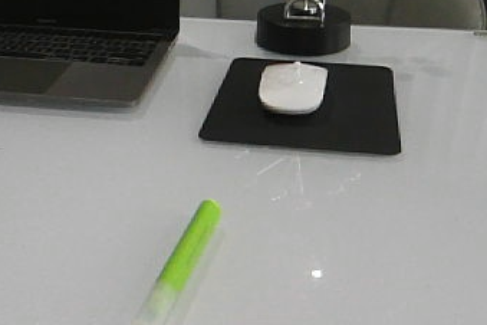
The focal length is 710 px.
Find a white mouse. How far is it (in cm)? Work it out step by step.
Pixel: (290, 88)
Endpoints: (259, 88), (323, 88)
Size in the image = 323 - 259 = 64 px
Real size ~ 5.6 cm
Depth = focal length * real size / size in the image = 710 * 5.6 / 64 = 62.1 cm
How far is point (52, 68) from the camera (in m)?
0.686
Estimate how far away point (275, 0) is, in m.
1.024
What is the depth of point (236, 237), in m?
0.454
